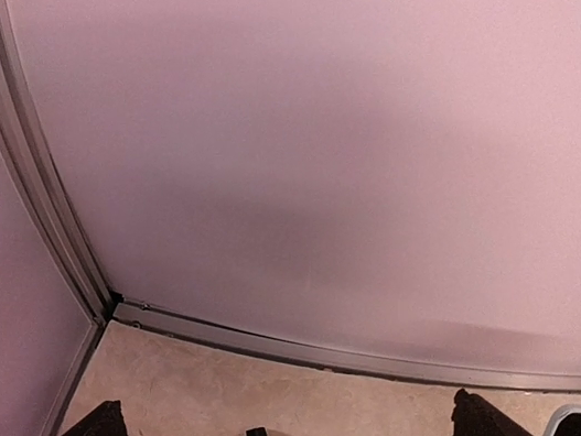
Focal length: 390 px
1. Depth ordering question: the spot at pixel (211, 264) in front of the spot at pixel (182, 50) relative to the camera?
no
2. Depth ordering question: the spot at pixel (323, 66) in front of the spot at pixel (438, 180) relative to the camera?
yes
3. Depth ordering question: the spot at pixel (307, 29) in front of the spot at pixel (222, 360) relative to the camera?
yes
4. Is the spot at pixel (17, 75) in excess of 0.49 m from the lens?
no
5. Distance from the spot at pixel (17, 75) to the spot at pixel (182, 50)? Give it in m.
Just about 0.15 m.
